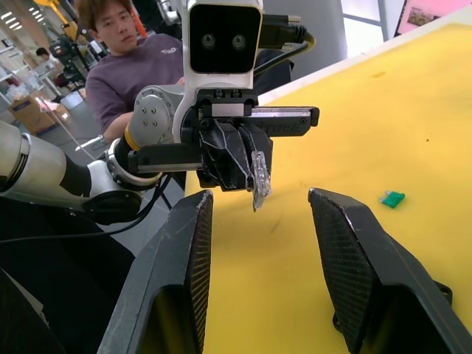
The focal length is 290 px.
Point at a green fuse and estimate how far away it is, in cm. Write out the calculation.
Location: (392, 198)
Endpoints: (386, 191), (399, 204)
Apparent size = √((399 − 386)² + (204 − 191)²) = 18 px
Actual size ≈ 1.8 cm
Depth = focal length × actual size ÷ apparent size = 290 × 1.8 ÷ 18 = 29.0 cm
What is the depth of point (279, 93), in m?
0.60
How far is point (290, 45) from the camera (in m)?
0.19
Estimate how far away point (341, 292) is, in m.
0.07
